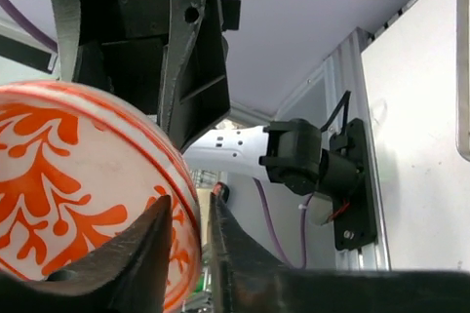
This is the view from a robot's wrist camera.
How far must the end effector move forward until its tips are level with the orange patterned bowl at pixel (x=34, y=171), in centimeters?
Looks like 2.8 centimeters.
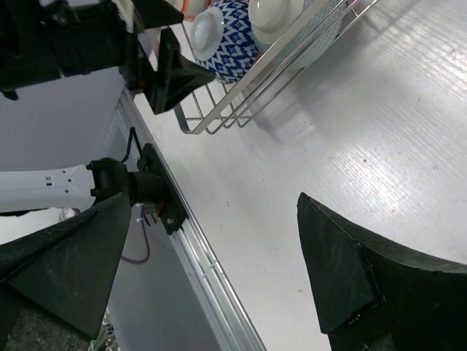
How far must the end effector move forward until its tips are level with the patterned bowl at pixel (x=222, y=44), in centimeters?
Looks like 28.2 centimeters.
